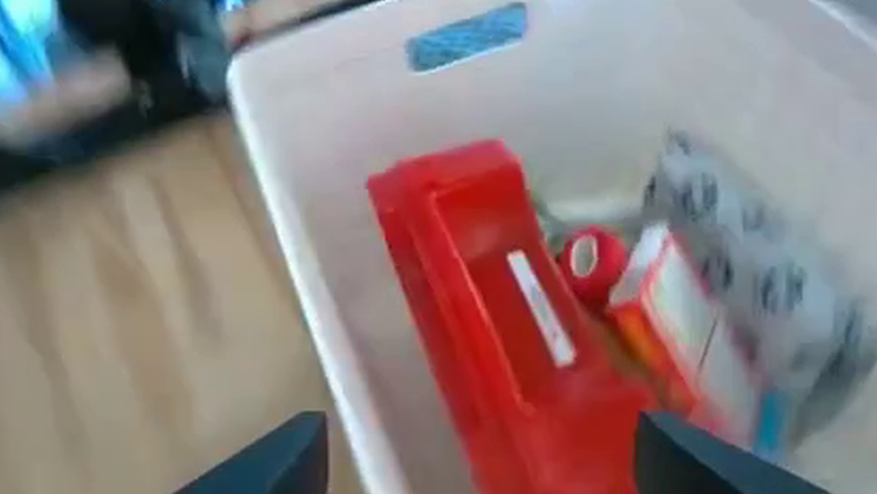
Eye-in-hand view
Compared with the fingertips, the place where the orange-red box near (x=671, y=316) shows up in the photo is higher.
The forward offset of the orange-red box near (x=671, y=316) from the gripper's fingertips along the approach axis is 23.9 cm.
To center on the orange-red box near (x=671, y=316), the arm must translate right.
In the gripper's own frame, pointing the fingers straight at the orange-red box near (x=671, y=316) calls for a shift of 11.1 cm right and 5.9 cm down.
